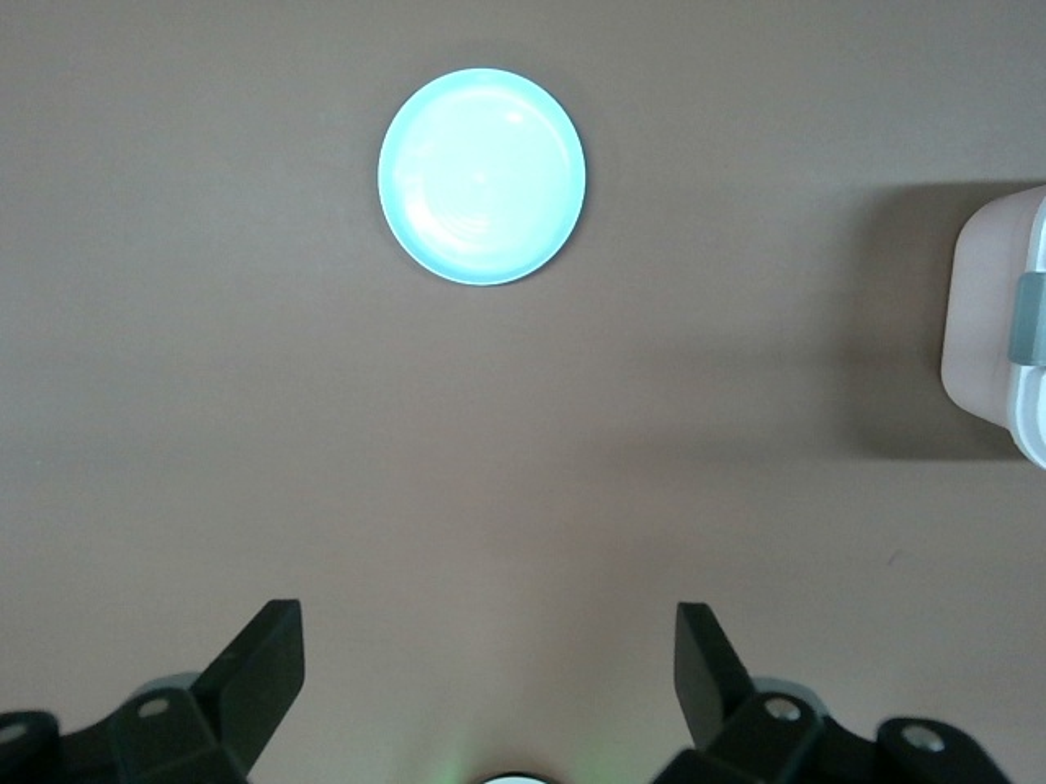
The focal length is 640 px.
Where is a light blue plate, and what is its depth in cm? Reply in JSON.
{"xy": [481, 167], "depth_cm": 57.3}
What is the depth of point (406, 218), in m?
0.58
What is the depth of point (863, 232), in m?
0.57
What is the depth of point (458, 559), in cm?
65.5
